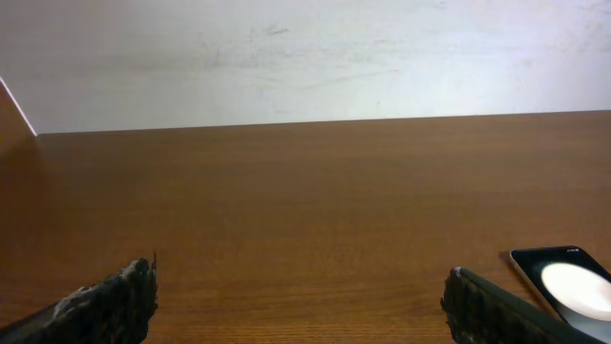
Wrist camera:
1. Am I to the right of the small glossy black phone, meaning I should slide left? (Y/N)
N.
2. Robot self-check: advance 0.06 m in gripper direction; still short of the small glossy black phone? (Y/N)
Y.
